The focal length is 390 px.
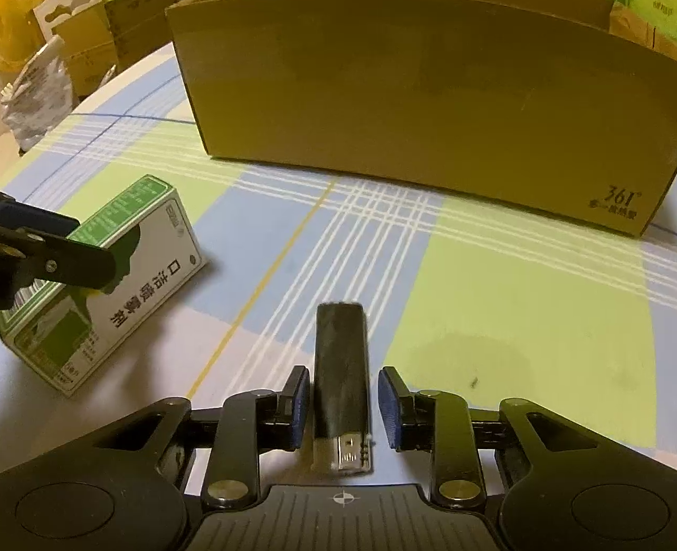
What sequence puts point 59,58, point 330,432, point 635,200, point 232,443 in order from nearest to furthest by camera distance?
point 232,443 → point 330,432 → point 635,200 → point 59,58

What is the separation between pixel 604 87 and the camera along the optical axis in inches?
6.12

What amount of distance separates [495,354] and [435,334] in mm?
32

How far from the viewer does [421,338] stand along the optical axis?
0.187 metres

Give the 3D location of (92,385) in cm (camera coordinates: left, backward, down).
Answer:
(13.1, -17.5, 5.7)

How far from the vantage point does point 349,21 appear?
0.588 ft

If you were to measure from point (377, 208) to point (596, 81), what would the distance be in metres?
0.155

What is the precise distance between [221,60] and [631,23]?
0.326 metres

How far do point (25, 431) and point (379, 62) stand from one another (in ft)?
0.930

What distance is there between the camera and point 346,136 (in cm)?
24.3

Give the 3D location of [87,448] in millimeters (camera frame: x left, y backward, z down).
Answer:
(49, -60, 33)

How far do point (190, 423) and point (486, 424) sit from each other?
0.231 feet

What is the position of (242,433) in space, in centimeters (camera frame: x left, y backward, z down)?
(2.0, -7.7, 3.3)

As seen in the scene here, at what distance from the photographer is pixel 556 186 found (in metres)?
0.216

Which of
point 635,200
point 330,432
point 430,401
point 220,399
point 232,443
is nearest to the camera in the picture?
point 232,443

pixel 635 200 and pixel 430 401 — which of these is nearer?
pixel 430 401

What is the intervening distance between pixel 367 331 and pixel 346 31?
15.8 cm

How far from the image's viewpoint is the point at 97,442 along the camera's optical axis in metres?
0.065

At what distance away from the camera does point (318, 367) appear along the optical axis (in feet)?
0.497

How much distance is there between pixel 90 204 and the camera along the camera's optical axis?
0.905ft

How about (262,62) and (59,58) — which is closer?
(262,62)

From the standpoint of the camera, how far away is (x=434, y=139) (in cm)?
22.3

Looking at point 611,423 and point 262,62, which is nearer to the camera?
point 611,423
